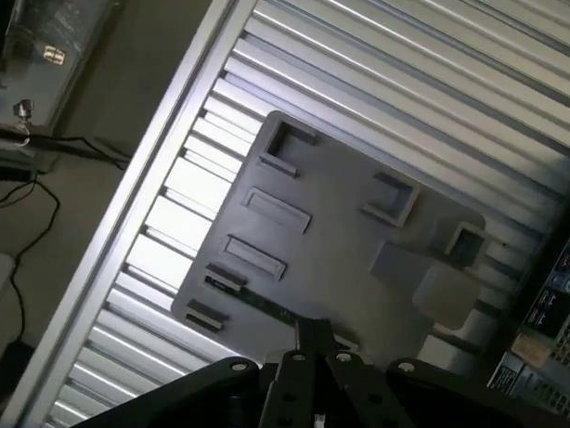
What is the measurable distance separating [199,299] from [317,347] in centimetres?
22.7

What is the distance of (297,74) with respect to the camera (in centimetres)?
33.3

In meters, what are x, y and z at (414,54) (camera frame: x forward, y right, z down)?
(0.330, 0.117, -0.145)

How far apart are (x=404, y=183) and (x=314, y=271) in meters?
0.107

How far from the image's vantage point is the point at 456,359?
1.083ft

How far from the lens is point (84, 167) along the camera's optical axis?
1193 mm

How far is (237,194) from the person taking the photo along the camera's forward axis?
32.5 centimetres

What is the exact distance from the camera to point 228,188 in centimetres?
33.2

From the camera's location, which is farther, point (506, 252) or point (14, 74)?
point (14, 74)

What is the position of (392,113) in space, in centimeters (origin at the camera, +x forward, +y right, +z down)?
(33.0, 9.7, -9.1)

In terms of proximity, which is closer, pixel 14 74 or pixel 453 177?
pixel 453 177

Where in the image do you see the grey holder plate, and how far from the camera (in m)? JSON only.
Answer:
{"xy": [342, 250], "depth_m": 0.322}

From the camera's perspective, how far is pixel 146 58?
3.772ft

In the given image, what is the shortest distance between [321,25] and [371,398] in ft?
1.078

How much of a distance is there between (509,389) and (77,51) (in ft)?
4.068

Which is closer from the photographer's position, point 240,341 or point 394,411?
point 394,411

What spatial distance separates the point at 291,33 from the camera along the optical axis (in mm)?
333

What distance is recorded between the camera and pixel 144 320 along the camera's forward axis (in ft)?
1.105
